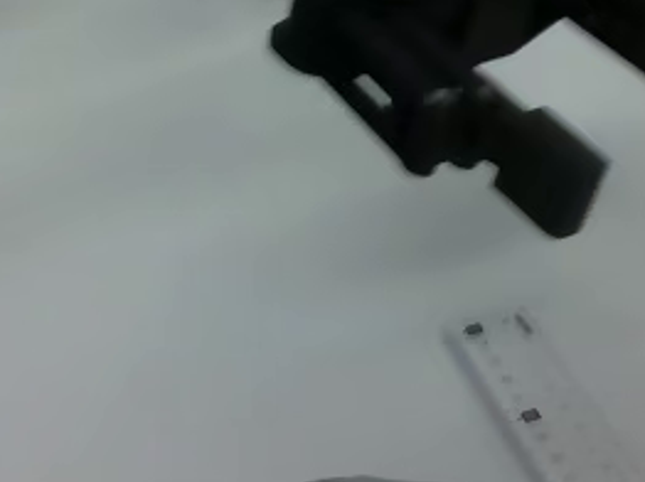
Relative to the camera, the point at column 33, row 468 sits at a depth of 48 cm.
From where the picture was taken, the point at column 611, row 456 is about 43 cm away.
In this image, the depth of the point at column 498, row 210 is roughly 53 cm.
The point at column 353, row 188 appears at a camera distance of 57 cm.
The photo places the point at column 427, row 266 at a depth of 52 cm.
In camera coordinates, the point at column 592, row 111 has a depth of 57 cm.
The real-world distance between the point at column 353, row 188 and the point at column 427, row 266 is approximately 6 cm.
